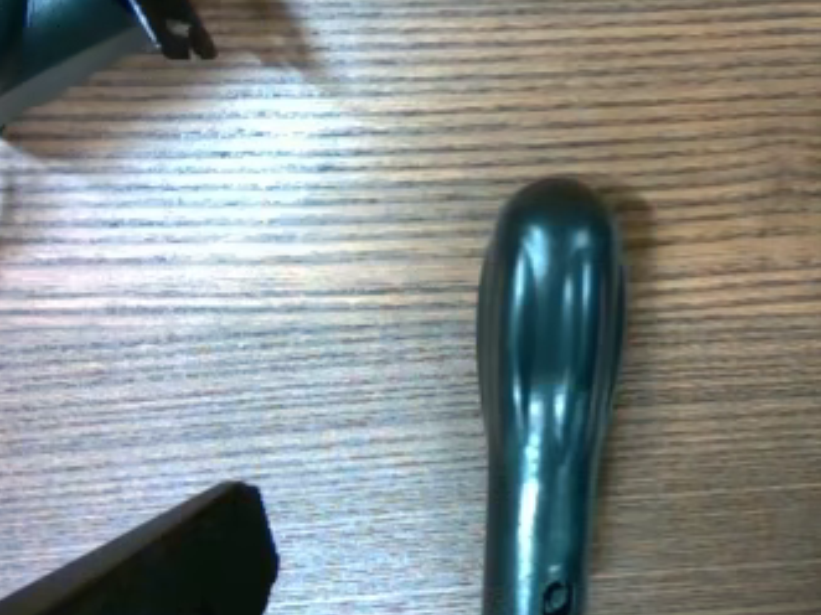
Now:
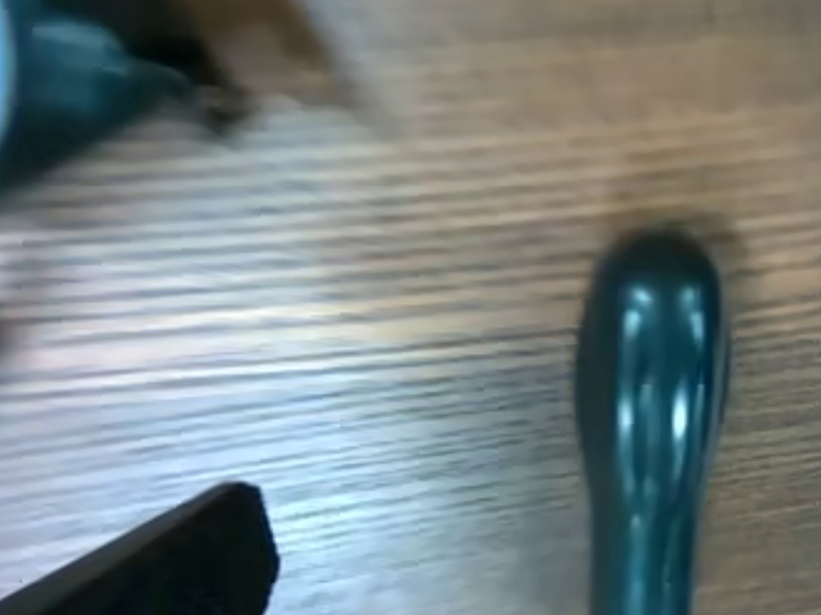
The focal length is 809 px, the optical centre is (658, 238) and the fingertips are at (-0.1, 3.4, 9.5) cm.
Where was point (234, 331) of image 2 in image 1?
[184, 264]
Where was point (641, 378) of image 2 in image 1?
[534, 319]
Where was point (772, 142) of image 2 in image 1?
[681, 118]
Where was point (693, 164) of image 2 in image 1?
[606, 136]
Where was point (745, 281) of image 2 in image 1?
[650, 251]
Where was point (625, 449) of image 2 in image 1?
[517, 393]
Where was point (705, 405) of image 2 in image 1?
[596, 348]
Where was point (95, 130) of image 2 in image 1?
[75, 38]
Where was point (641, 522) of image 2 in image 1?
[531, 466]
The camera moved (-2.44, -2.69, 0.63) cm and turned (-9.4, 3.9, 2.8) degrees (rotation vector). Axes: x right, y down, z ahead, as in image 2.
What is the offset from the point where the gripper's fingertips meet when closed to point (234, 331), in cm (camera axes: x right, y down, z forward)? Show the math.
Same point in image 1: (184, 264)
Lens distortion: small
Corrected for the turn = (184, 264) rotated by (9.4, -3.9, -2.8) degrees = (102, 155)
Parallax in y = 155 - 331 = -176 px
Pixels from centre = 155 - 238 = -83 px
Depth = (focal length * move down - pixels from centre * move ahead) / parallax = (809 * (-2.69) - (-83) * 0.63) / (-176) = (-2176.21 - (-52.29)) / (-176) = -2123.92 / (-176) = 12.1 cm
Right of the camera = (x - centre x) * depth / focal length = (234 - 658) * 12.1 / 809 = -6.3 cm
Down from the camera = (y - centre y) * depth / focal length = (331 - 238) * 12.1 / 809 = 1.4 cm
From the fingertips = (right, down, depth) - fingertips = (-6.3, 1.4, 12.1) - (-0.1, 3.4, 9.5) = (-6.2, -2.0, 2.6) cm
Would closing now pinch that exact spot? no
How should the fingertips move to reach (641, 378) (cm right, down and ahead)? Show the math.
Same point in image 1: (534, 319)
Lens distortion: small
Corrected for the turn = (534, 319) rotated by (9.4, -3.9, -2.8) degrees = (478, 193)
Parallax in y = 193 - 378 = -185 px
Pixels from centre = 193 - 238 = -45 px
Depth = (focal length * move down - pixels from centre * move ahead) / parallax = (809 * (-2.69) - (-45) * 0.63) / (-185) = (-2176.21 - (-28.35)) / (-185) = -2147.86 / (-185) = 11.6 cm
Right of the camera = (x - centre x) * depth / focal length = (641 - 658) * 11.6 / 809 = -0.2 cm
Down from the camera = (y - centre y) * depth / focal length = (378 - 238) * 11.6 / 809 = 2.0 cm
From the fingertips = (right, down, depth) - fingertips = (-0.2, 2.0, 11.6) - (-0.1, 3.4, 9.5) = (-0.1, -1.4, 2.1) cm
Would closing now pinch that exact spot? no
